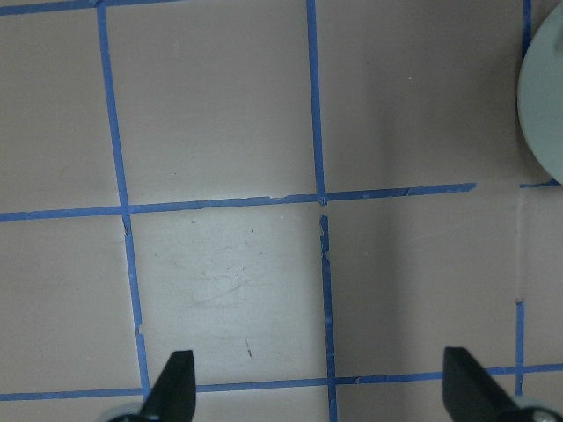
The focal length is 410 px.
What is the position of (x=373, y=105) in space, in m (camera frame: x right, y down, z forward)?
(0.095, -0.118, 0.465)

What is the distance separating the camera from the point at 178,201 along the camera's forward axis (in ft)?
1.59

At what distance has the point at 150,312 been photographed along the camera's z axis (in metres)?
0.51

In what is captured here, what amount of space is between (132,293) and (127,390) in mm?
131

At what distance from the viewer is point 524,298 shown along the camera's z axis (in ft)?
1.64

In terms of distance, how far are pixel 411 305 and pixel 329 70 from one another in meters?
0.29

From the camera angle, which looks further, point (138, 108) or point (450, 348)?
point (138, 108)

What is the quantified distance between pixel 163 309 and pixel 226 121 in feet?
0.79

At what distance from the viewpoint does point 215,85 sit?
0.46 m

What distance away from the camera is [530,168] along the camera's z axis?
47.5 cm

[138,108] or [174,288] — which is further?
[174,288]

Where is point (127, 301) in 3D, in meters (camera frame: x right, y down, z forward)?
(-0.197, 0.112, 0.504)

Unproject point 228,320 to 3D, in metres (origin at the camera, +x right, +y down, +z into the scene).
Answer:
(-0.075, 0.136, 0.506)

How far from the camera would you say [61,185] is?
1.584 ft

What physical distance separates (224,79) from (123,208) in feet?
0.63

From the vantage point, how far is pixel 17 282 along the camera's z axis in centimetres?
50.1

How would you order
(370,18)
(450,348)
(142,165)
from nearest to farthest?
(450,348) < (370,18) < (142,165)

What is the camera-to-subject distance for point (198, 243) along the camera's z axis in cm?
49.2

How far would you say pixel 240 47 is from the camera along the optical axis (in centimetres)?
45.5

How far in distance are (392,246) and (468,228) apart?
0.09 m

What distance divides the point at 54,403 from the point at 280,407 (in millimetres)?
290

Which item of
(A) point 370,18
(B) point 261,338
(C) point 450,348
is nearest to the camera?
(C) point 450,348
